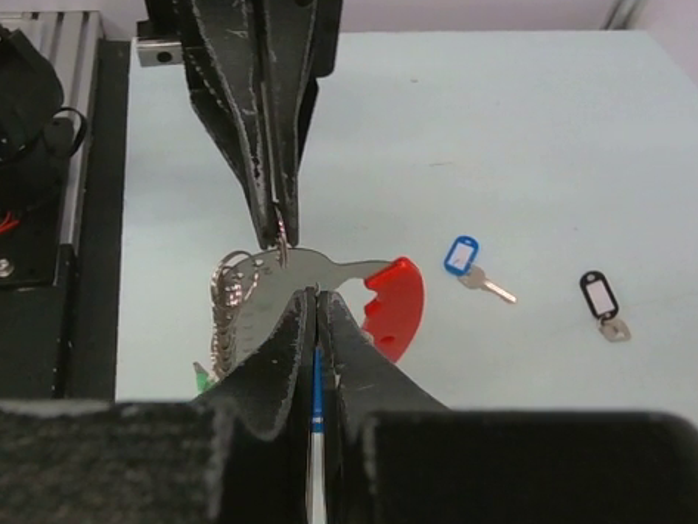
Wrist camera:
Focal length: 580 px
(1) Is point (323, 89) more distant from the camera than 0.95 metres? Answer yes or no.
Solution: No
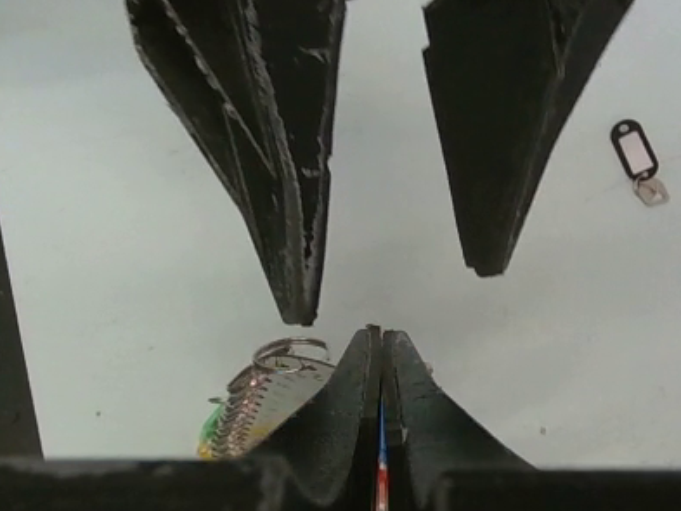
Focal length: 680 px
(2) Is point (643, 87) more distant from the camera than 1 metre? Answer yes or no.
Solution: No
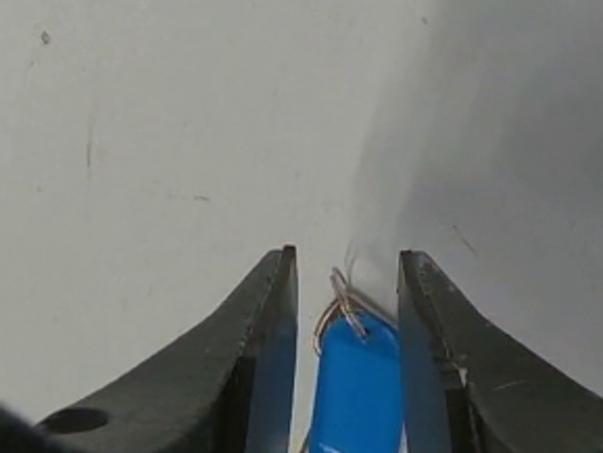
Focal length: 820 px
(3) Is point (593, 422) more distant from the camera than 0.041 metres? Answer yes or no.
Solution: Yes
